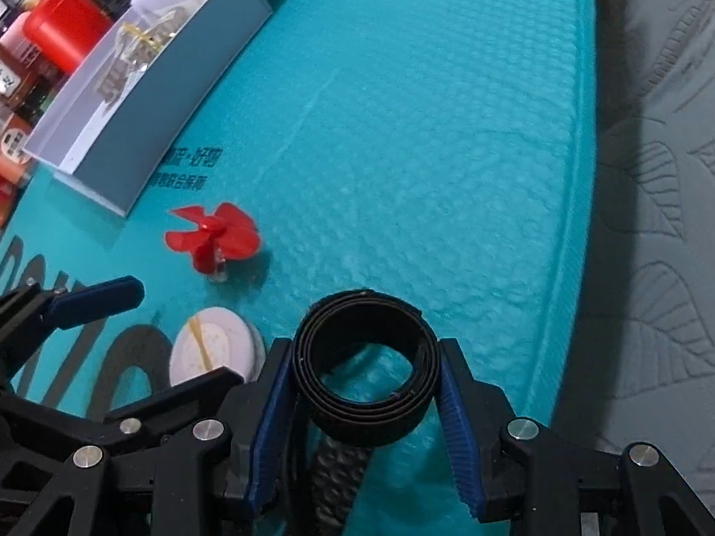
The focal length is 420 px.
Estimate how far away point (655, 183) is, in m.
0.252
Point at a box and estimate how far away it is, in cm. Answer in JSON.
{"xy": [105, 148], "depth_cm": 24.9}
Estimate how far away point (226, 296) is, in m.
0.207
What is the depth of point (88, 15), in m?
0.416
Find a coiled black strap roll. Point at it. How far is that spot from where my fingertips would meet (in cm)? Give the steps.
Where the fingertips would meet: at (369, 354), depth ≈ 12.9 cm
Coiled black strap roll: at (342, 322), depth ≈ 12.0 cm
Forward = object depth − fingertip depth = 12.0 − 12.9 = -0.9 cm
Right of the fingertips ≈ -0.8 cm
Down from the fingertips ≈ -1.2 cm
Distance = √(forward² + right² + down²) = √((-0.9)² + (-0.8)² + (-1.2)²) = 1.7 cm
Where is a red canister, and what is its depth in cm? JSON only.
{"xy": [63, 23], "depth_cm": 39.2}
